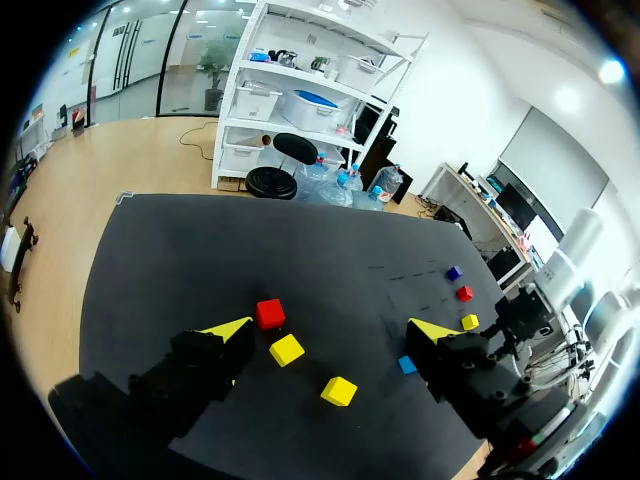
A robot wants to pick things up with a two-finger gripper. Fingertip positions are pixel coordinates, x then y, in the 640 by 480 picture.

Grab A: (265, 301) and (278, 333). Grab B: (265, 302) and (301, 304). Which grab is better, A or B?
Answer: A

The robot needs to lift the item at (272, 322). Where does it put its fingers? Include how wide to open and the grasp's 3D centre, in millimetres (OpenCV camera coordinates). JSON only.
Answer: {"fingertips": [[249, 321], [286, 314]], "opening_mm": 53, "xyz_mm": [-82, 99, 263]}

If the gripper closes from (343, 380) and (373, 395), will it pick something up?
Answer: No

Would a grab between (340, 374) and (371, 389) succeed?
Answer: No

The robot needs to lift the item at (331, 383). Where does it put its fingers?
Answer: [[318, 379], [351, 402]]

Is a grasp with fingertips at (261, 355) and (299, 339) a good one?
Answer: Yes

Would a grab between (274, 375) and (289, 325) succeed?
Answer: No

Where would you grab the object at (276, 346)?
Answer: [[267, 363], [300, 342]]

